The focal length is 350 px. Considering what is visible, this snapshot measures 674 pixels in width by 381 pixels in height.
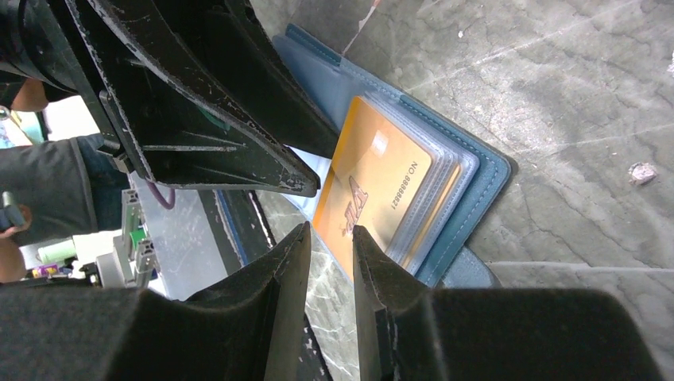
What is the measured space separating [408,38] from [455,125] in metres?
0.04

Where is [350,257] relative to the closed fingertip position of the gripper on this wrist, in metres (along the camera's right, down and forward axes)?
(0.010, 0.018, 0.035)

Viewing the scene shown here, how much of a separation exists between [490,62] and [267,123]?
0.389 ft

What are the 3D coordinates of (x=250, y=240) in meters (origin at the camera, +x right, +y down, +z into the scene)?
(-0.084, 0.047, 0.314)

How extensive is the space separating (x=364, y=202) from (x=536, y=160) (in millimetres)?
76

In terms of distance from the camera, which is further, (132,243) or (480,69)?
(132,243)

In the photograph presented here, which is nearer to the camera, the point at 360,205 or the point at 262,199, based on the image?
the point at 360,205

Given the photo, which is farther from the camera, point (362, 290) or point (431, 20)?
point (431, 20)

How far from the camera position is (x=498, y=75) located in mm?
122

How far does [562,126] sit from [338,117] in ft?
0.34

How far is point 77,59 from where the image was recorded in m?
0.13

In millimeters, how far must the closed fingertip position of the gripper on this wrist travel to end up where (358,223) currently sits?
28

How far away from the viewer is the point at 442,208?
0.14m

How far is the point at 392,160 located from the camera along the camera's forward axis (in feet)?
0.49

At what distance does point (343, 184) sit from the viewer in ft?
0.58

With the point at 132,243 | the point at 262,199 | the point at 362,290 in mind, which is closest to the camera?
the point at 362,290

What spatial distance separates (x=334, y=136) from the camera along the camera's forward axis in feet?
0.61

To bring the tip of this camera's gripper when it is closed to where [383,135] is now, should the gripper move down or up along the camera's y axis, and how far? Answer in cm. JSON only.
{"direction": "up", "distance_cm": 4.2}

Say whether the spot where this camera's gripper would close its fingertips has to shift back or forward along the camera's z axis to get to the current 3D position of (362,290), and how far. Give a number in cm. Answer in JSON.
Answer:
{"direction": "back", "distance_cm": 6.7}

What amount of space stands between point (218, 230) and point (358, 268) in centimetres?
30.6

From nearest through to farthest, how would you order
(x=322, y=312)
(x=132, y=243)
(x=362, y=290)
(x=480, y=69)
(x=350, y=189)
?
(x=362, y=290) < (x=480, y=69) < (x=350, y=189) < (x=322, y=312) < (x=132, y=243)

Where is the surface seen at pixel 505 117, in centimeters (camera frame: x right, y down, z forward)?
(5.8, -2.5, 12.3)

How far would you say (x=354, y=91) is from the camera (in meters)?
0.17

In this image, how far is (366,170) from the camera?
6.40 inches

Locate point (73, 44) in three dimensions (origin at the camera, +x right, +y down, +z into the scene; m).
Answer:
(-0.103, -0.055, 0.131)

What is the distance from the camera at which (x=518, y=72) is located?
0.383ft

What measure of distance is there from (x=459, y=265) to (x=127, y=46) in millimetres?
152
